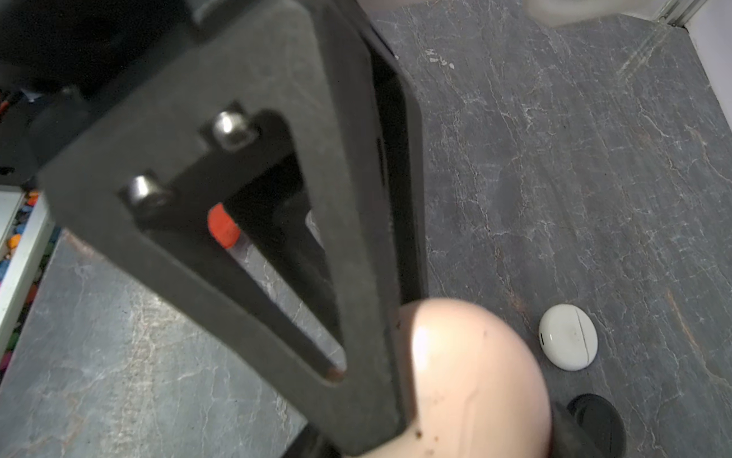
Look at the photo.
How far is the spot at (5, 407) to the spot at (245, 15)? Answer in cm. Just the number. -> 30.1
Determine whether the spot at (550, 151) or the spot at (245, 15) is closer to the camera. -> spot at (245, 15)
Give me the direct distance from the spot at (550, 151) to the spot at (672, 317). Answer in cm. Just the number. -> 19.5
does the spot at (731, 207) sit further than 90 centimeters away from the lens
True or false? -> false
how far past the spot at (387, 365) is the spot at (5, 407), depth-wise
Answer in cm. Just the number. -> 19.4
Determine the distance from the spot at (149, 347) to the spot at (387, 365). Answer in cm. Just the number. -> 25.7
Would the spot at (672, 317) be more than 50 centimeters from the camera in this shot? True or false? -> false
How far does the camera sit from the spot at (149, 347)? Answer in cm. Just the number. -> 28.4
